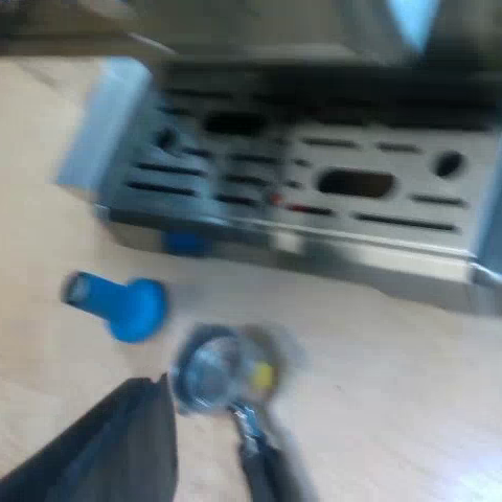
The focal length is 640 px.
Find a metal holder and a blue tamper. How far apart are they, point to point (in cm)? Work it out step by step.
Metal holder: at (219, 371), depth ≈ 41.9 cm
Blue tamper: at (119, 303), depth ≈ 45.9 cm
Gap across the image ≈ 8.9 cm
Depth gap = 45.9 − 41.9 = 4.0 cm
Straight-line distance = √(gap across the image² + depth gap²) = √(8.9² + 4.0²) = 9.8 cm
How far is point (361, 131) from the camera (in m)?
0.403
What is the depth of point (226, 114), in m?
0.459
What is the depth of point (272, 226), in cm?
40.6
